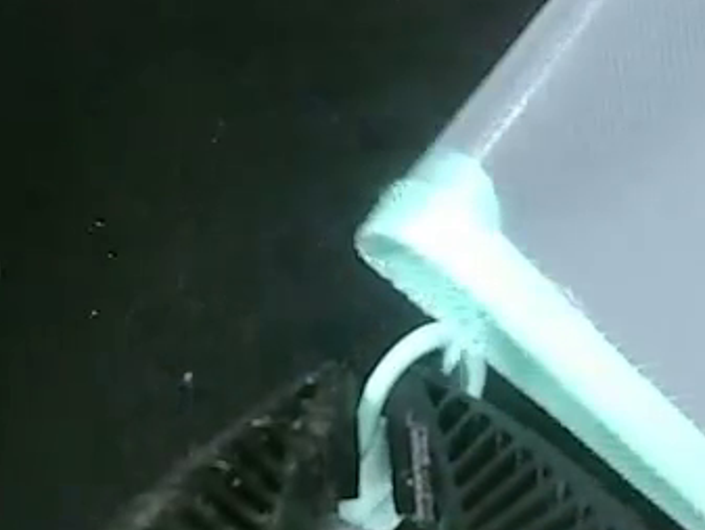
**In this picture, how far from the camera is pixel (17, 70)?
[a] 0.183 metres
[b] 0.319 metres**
[a]

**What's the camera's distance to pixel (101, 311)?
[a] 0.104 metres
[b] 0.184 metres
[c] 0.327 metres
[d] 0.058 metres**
[b]

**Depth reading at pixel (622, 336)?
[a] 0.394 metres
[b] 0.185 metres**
[b]

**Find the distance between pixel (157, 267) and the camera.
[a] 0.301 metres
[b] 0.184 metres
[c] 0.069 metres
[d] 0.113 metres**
[b]

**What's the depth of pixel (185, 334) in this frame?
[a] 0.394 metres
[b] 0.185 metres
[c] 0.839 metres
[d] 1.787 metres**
[b]

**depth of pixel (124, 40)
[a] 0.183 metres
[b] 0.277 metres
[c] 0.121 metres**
[a]

